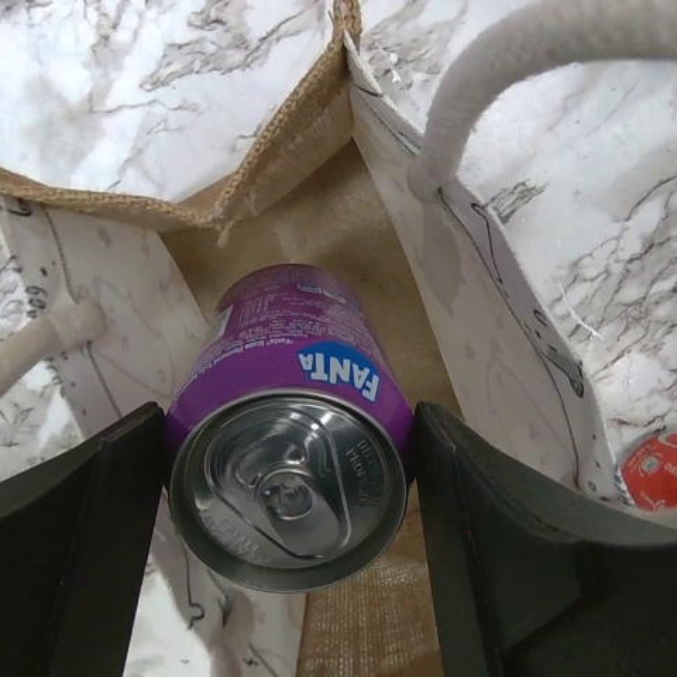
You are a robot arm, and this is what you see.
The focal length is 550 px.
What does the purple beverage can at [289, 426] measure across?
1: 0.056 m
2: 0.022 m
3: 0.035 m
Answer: 1
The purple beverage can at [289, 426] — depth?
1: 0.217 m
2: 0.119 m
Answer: 2
